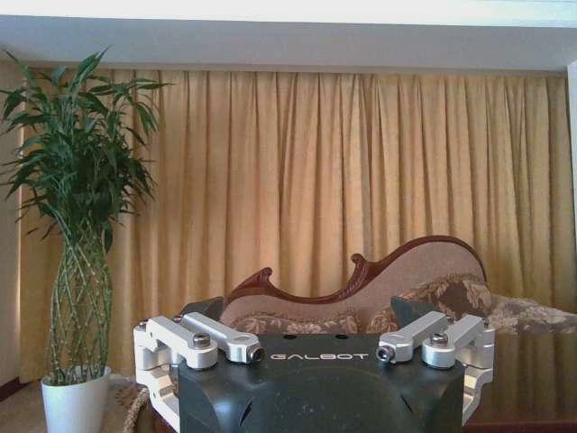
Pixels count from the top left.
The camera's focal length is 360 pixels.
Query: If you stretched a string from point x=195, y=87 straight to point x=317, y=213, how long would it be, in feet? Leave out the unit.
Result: 4.4
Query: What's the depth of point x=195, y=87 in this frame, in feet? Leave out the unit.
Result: 8.9
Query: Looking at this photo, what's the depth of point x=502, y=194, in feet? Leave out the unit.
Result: 9.3
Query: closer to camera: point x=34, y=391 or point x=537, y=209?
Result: point x=34, y=391
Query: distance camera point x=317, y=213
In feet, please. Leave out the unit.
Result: 9.0
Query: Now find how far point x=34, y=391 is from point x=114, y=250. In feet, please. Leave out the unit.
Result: 3.6
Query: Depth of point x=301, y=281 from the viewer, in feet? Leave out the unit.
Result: 8.8
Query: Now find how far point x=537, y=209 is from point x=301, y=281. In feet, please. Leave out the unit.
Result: 6.5
